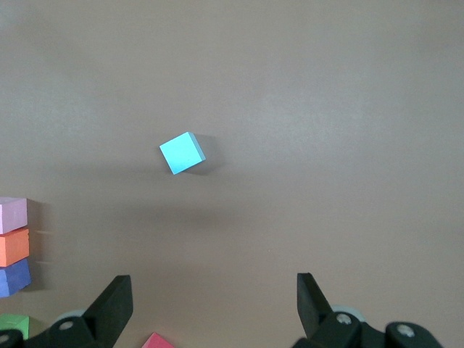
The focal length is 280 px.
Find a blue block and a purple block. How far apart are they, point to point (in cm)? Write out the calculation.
Blue block: pixel (183, 152), depth: about 50.8 cm
Purple block: pixel (13, 208), depth: about 56.6 cm
Gap in the image plane: about 37.3 cm
Depth gap = 56.6 - 50.8 = 5.8 cm
Straight-line distance = sqrt(gap in the image plane^2 + depth gap^2) = sqrt(37.3^2 + 5.8^2) = 37.7 cm
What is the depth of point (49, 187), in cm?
59.3
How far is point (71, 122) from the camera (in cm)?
57.7
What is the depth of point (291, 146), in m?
0.56
